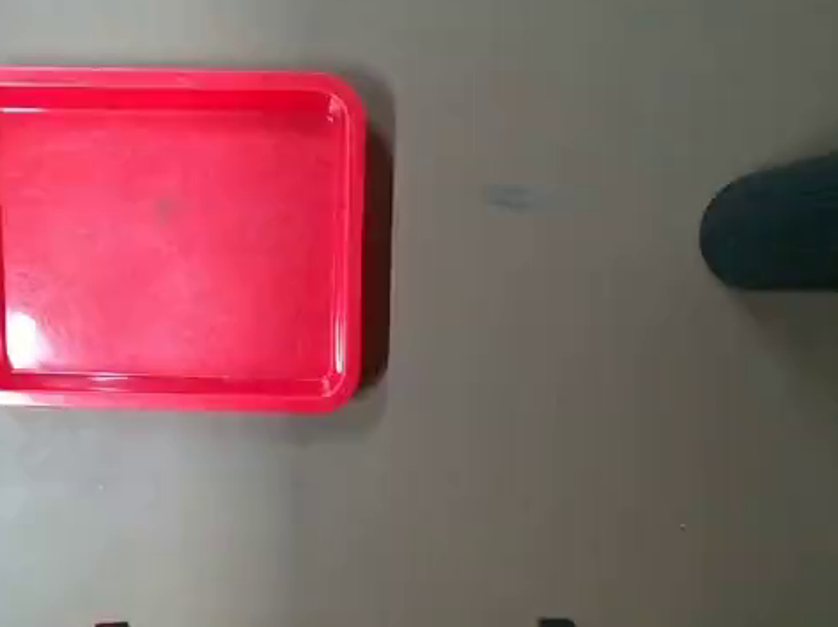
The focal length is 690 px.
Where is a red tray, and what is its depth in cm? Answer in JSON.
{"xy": [156, 224], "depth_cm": 56.5}
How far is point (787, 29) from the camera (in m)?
0.54
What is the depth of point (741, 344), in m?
0.58
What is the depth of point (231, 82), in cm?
51.8
